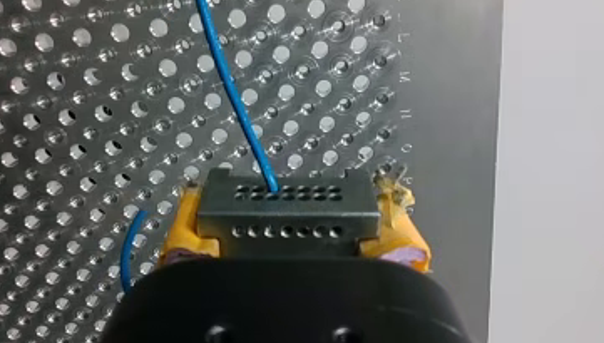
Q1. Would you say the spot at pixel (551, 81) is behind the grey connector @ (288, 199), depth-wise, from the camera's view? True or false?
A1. True

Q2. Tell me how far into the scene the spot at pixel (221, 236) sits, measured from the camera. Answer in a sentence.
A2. By my estimate, the spot at pixel (221, 236) is 120 millimetres from the camera.

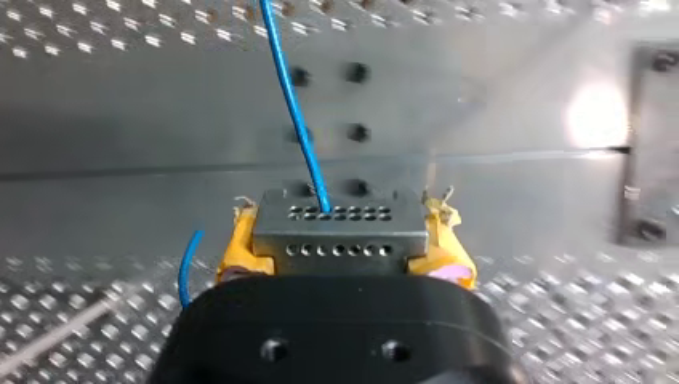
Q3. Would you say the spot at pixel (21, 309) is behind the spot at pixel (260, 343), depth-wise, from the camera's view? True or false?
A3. True

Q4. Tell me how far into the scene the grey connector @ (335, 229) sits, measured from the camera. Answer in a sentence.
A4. By my estimate, the grey connector @ (335, 229) is 121 millimetres from the camera.

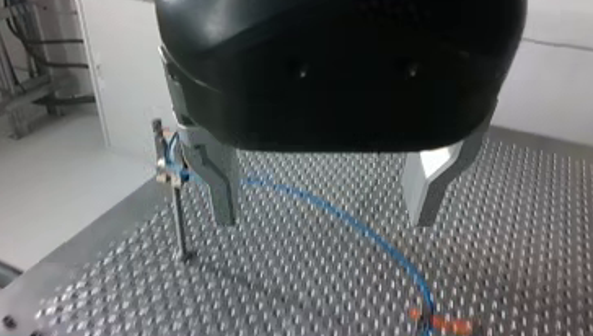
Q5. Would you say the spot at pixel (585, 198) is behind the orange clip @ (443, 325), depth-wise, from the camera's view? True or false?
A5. True

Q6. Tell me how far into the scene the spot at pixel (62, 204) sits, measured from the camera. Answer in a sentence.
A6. By my estimate, the spot at pixel (62, 204) is 1732 millimetres from the camera.

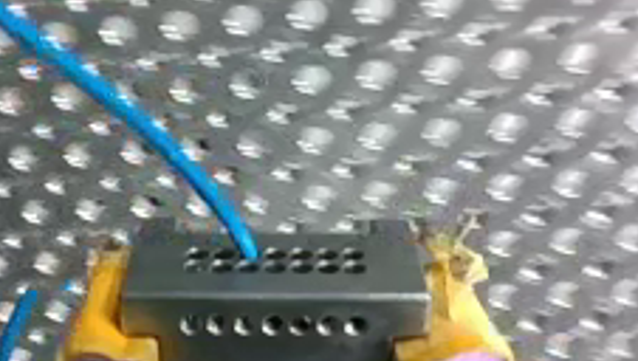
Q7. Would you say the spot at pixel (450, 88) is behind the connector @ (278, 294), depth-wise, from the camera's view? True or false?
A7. True

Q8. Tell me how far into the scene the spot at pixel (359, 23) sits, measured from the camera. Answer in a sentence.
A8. By my estimate, the spot at pixel (359, 23) is 261 millimetres from the camera.

